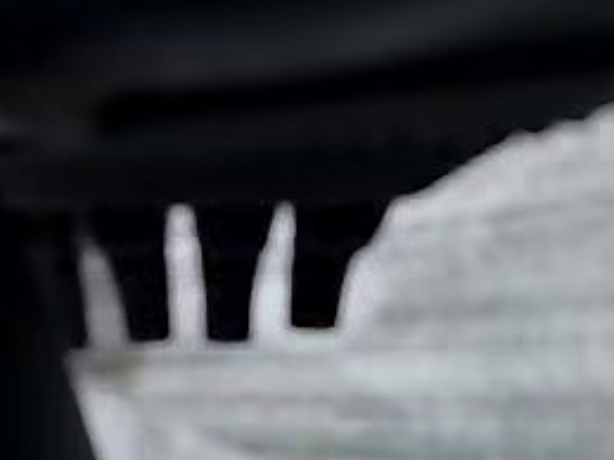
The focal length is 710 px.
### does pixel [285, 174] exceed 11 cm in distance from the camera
No.

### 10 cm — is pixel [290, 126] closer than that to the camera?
Yes.

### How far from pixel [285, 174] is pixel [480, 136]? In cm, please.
2

